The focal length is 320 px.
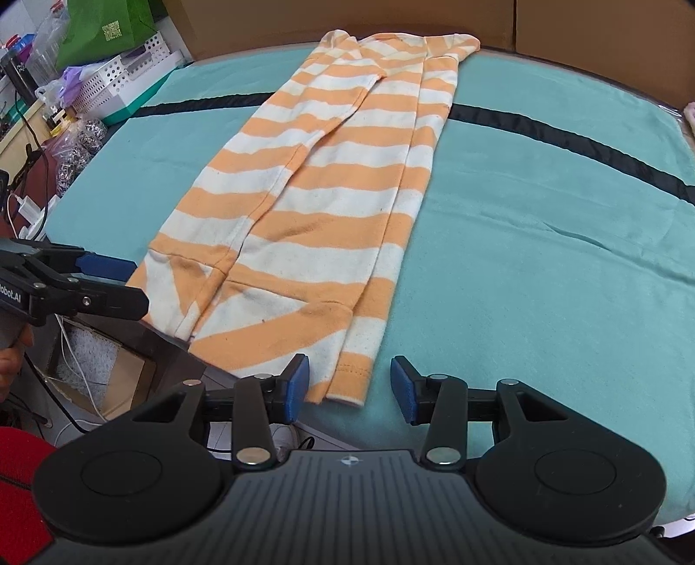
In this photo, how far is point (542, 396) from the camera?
0.251ft

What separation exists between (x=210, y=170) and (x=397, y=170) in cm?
16.4

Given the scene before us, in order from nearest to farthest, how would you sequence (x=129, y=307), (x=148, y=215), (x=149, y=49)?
(x=129, y=307), (x=148, y=215), (x=149, y=49)

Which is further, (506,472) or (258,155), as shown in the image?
(258,155)

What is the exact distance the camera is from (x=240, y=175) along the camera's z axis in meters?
0.24

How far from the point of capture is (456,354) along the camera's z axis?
16.1cm

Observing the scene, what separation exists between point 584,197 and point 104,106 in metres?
0.86

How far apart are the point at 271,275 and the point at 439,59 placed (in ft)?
0.97

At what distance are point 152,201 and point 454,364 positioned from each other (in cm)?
31.8

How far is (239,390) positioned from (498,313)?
0.460 ft

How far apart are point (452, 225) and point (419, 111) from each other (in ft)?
0.41

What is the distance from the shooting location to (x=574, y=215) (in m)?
0.19

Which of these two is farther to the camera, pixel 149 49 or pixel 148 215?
pixel 149 49

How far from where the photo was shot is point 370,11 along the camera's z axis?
353mm

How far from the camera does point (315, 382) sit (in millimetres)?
150

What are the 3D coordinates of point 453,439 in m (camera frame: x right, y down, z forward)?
(0.021, 0.034, 0.063)

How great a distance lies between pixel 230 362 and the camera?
0.536 ft

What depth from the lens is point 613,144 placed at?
219 millimetres

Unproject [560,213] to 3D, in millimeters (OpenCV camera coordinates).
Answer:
(145, -51, 191)

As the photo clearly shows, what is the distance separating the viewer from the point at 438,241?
0.20m

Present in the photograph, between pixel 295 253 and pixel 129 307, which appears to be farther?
pixel 295 253

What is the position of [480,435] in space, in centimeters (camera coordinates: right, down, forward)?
(5.6, 6.7, 12.6)

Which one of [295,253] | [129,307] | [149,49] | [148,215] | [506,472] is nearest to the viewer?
[506,472]
